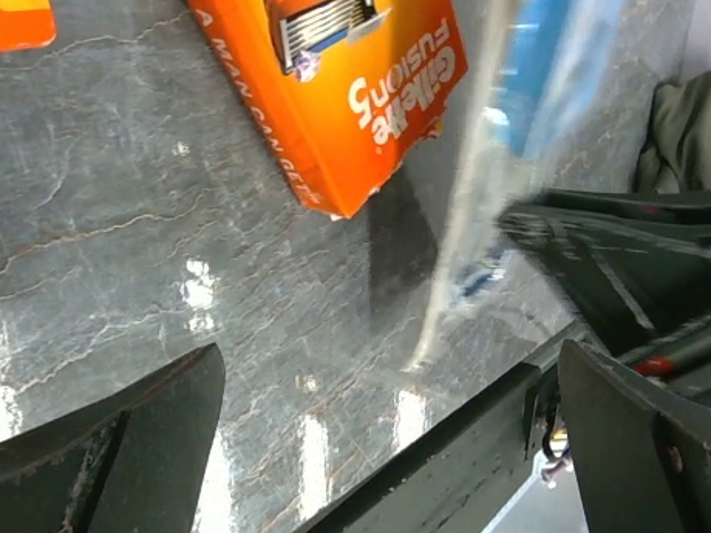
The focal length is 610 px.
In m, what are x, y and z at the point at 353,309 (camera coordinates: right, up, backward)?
(-0.001, -0.020, -0.284)

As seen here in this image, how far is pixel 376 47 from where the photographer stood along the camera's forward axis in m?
0.222

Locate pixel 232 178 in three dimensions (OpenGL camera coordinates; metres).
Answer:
(-0.042, 0.030, -0.212)

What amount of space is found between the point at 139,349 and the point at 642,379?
0.151 meters

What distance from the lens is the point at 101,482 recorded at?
89 millimetres

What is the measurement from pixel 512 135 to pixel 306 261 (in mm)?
97

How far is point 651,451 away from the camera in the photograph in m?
0.091

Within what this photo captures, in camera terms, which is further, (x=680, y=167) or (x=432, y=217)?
(x=680, y=167)

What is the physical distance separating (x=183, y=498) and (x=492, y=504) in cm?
41.4

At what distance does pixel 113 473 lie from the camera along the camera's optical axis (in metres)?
0.093

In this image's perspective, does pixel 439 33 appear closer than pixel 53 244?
No

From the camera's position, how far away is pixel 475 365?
40.4cm

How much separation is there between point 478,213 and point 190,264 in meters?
0.108

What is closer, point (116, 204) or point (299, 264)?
point (116, 204)

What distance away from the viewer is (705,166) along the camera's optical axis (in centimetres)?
57.9

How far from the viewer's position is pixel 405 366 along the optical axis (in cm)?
33.1

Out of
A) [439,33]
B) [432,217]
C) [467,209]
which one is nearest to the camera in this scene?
[467,209]

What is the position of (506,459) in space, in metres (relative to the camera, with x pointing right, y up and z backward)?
(0.124, -0.158, -0.484)

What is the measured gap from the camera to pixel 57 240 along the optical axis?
0.171 metres

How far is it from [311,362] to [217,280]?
0.069 meters

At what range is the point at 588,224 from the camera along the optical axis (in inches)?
9.36

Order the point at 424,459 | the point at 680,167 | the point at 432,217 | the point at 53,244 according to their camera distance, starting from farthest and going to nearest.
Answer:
the point at 680,167
the point at 424,459
the point at 432,217
the point at 53,244

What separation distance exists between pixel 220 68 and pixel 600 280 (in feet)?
0.550
